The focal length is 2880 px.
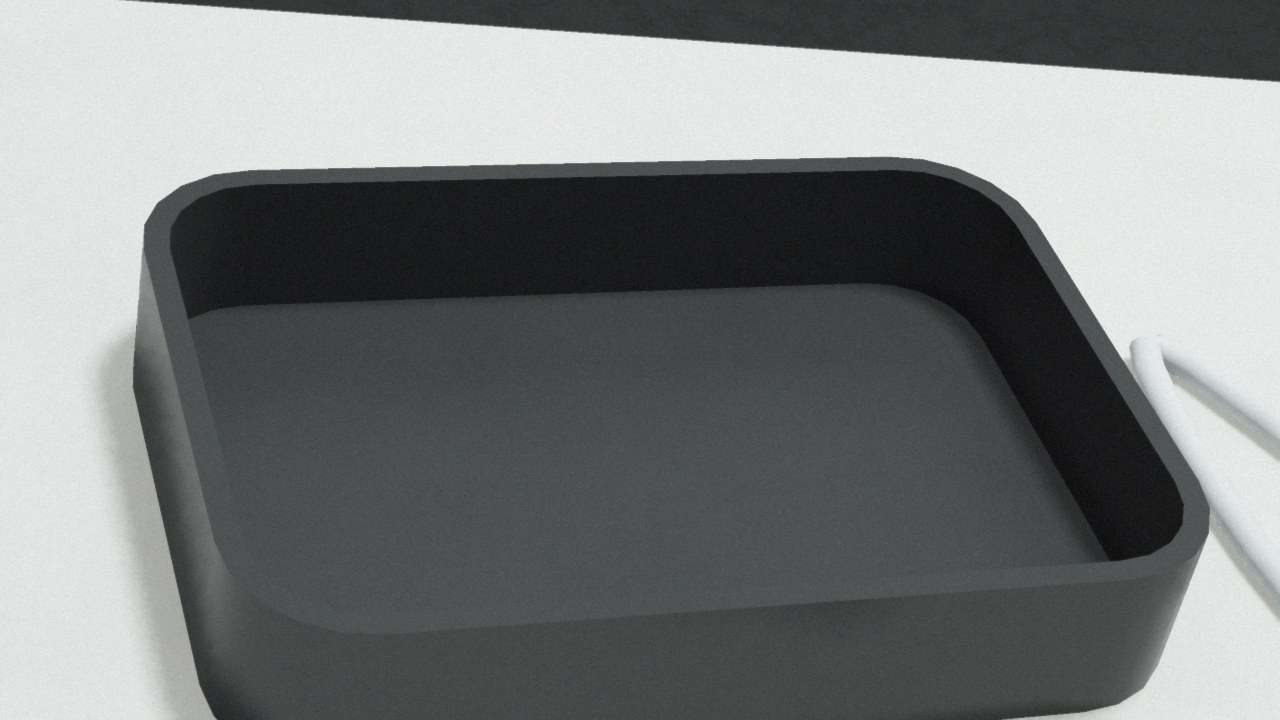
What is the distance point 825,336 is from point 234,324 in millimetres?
101

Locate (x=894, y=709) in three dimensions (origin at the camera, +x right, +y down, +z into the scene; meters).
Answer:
(0.037, 0.051, 0.421)

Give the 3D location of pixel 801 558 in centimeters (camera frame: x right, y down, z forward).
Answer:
(2.5, 3.1, 44.6)

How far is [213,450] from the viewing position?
0.405 m

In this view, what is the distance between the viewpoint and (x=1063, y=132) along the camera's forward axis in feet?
1.851

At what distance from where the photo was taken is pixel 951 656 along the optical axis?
41.7 cm

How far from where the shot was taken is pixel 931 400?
48.4cm

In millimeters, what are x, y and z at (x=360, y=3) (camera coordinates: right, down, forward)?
(-205, -261, 2106)

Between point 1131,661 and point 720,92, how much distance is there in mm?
167

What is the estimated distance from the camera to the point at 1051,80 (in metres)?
0.579

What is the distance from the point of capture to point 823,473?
1.521ft

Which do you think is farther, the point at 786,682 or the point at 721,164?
the point at 721,164

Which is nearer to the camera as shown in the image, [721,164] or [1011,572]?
[1011,572]

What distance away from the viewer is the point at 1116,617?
1.384 feet

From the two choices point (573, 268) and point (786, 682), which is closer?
point (786, 682)

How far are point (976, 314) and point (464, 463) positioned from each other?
4.04 inches

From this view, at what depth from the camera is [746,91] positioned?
1.825 feet

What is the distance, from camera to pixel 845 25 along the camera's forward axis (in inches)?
86.59

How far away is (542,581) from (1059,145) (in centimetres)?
17.7

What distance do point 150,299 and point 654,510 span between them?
8.4 centimetres

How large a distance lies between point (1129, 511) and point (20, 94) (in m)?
0.210
